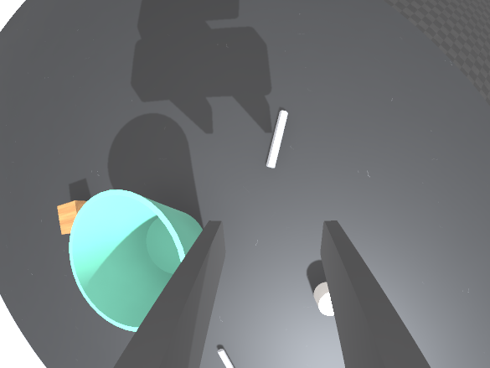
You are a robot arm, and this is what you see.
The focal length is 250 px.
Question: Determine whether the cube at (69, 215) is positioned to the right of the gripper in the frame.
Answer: Nope

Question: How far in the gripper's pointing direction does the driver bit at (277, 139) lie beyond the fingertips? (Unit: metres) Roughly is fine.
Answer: 0.10 m

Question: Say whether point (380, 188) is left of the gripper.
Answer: Nope

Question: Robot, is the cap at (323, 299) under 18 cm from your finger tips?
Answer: Yep

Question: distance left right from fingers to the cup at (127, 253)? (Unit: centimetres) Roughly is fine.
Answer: Left 11 cm

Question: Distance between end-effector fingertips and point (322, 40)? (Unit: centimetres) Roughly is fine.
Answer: 19 cm

